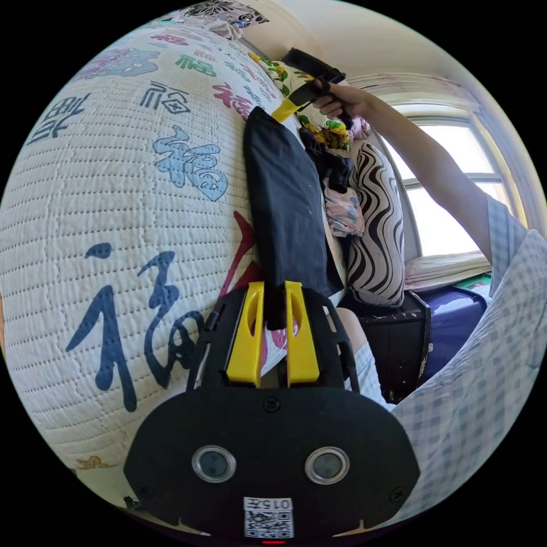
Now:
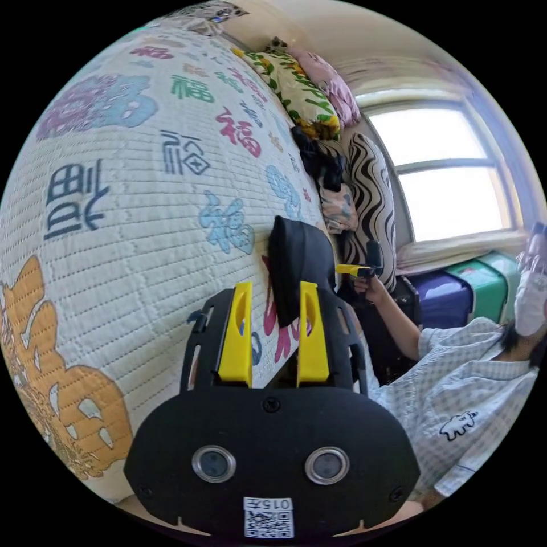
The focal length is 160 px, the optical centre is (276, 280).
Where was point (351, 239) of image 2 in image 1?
[357, 244]
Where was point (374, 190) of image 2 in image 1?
[382, 195]
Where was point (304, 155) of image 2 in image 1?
[310, 152]
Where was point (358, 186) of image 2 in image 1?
[366, 192]
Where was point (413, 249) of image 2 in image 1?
[421, 263]
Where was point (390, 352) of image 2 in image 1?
[394, 375]
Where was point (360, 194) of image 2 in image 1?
[367, 199]
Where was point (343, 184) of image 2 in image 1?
[350, 188]
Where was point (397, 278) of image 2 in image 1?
[406, 292]
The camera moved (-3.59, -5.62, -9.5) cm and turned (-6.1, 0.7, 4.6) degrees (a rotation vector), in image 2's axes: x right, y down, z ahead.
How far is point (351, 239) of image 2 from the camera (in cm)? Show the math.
In image 1: (357, 244)
Lens distortion: too large to triangulate
Estimated depth ~ 79.7 cm
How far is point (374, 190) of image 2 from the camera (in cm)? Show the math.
In image 1: (382, 195)
Lens distortion: too large to triangulate
Estimated depth ~ 73.3 cm
